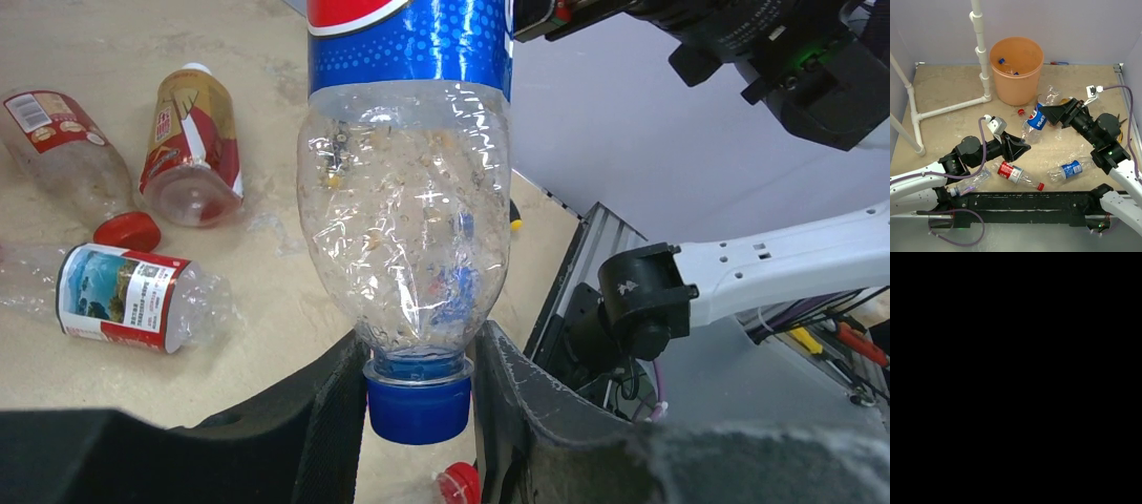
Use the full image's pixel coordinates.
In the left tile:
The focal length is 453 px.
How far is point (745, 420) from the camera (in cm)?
55.6
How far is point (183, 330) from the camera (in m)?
0.302
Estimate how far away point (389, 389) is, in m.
0.111
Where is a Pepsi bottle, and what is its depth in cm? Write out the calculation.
Pixel: (404, 210)
Edge pixels: (300, 220), (510, 222)
Apparent size = √((510 − 300)² + (222 − 220)²) = 210 px
Actual size ≈ 5.2 cm
Depth = focal length × actual size / apparent size = 453 × 5.2 / 210 = 11.2 cm
